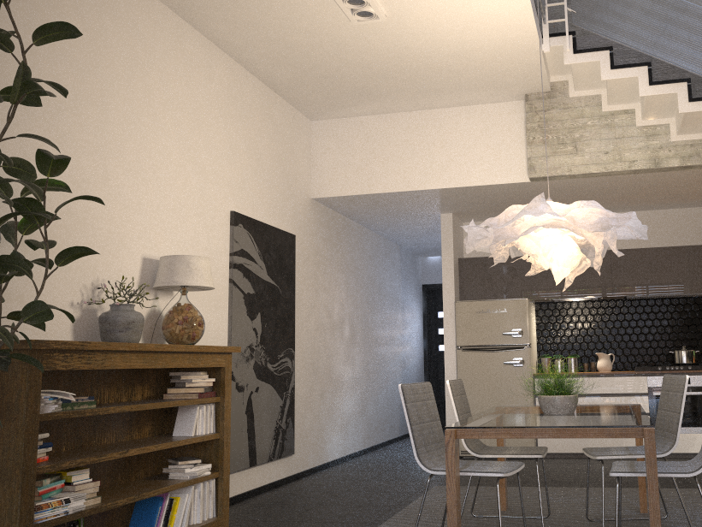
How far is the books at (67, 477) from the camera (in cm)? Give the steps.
Opposite edges: (48, 478), (89, 473)
Real size ≈ 20.9 cm
Apparent size = √((89 − 48)² + (478 − 473)²) = 41 px
Focal length ≈ 760 px
Distance = focal length × real size ÷ apparent size = 760 × 20.9 ÷ 41 = 387.4 cm
